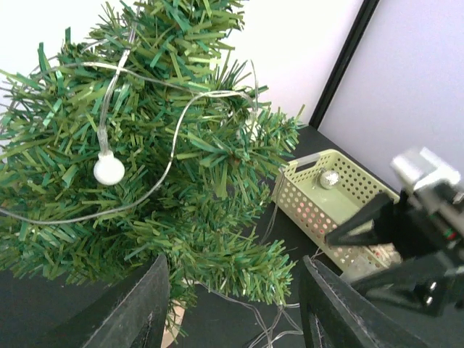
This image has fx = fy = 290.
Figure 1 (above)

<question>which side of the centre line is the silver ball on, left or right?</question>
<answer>Right.</answer>
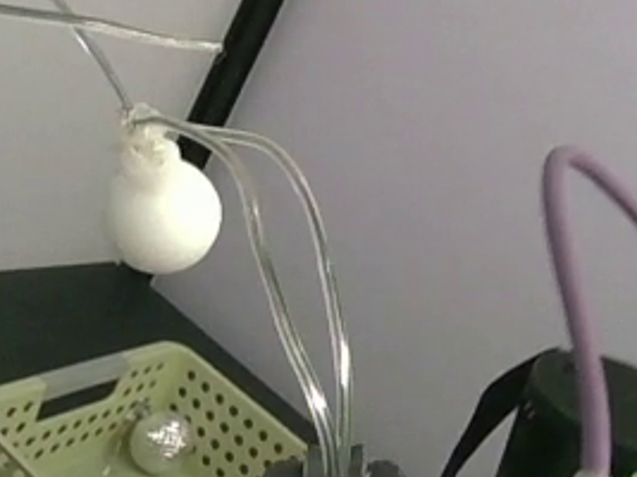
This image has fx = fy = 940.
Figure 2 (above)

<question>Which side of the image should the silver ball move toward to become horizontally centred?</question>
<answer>Right.</answer>
